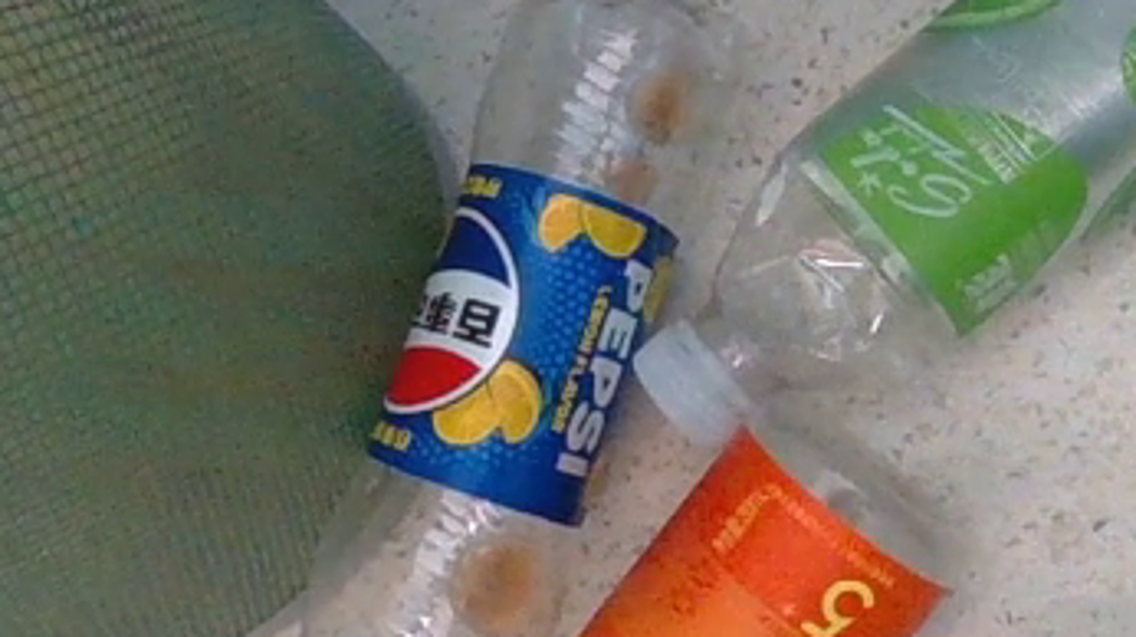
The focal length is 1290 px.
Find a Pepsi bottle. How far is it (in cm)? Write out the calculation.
Pixel: (435, 602)
Edges: (389, 385), (597, 455)
Size in the image = √((597 - 389)² + (455 - 385)²) = 219 px
Real size ≈ 5.3 cm
Depth = focal length × real size / size in the image = 1290 × 5.3 / 219 = 31.2 cm
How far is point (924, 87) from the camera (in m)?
0.284
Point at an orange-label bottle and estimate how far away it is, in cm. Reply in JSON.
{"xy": [756, 618], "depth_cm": 26.3}
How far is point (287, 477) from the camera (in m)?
0.301
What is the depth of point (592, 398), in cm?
30.8
